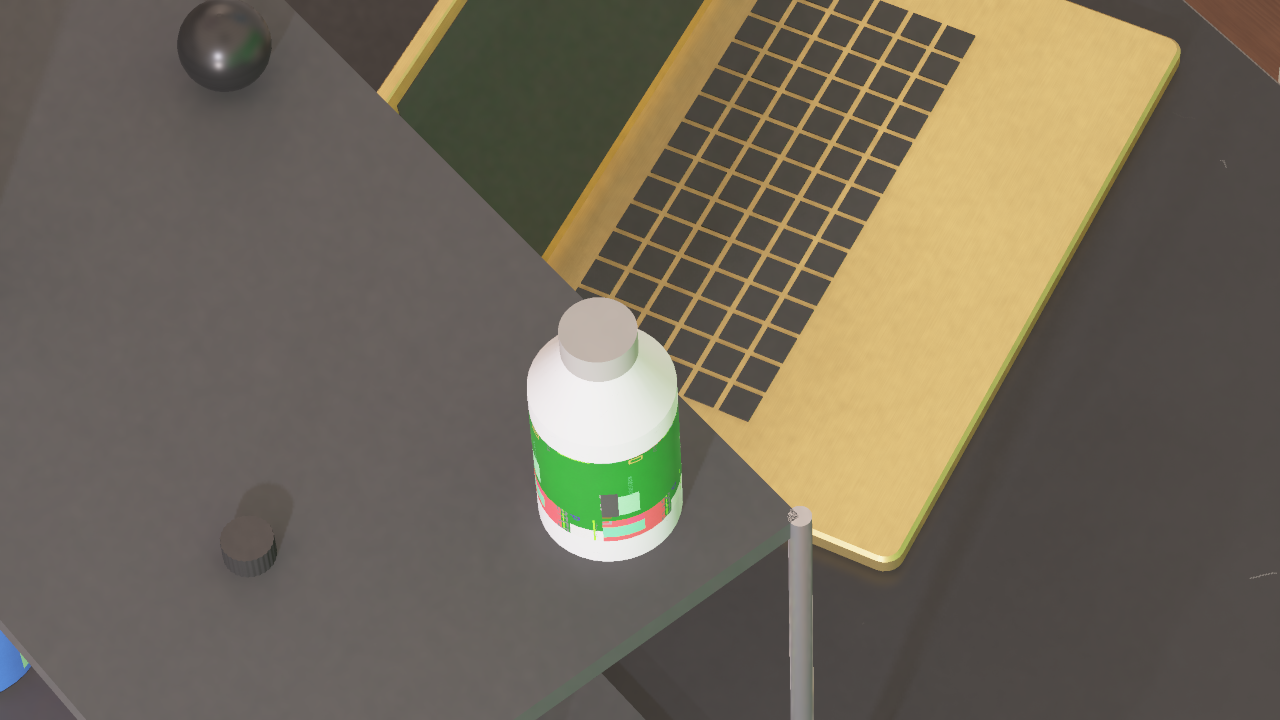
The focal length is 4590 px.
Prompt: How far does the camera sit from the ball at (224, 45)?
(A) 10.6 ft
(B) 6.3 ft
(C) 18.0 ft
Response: B

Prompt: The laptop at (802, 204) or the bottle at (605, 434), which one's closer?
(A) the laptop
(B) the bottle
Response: B

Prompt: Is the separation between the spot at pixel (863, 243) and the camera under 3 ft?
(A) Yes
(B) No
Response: B

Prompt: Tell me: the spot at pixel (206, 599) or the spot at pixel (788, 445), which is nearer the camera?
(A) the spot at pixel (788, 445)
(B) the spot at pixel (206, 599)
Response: B

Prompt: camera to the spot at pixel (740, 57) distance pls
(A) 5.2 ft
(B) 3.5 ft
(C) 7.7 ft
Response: C

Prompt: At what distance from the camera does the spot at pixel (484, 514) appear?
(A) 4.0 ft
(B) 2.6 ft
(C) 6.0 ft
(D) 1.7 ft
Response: C

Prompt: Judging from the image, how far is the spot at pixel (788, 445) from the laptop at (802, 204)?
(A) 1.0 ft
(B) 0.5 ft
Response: B

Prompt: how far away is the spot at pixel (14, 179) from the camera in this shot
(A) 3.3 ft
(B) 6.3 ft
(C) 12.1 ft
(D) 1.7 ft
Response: B

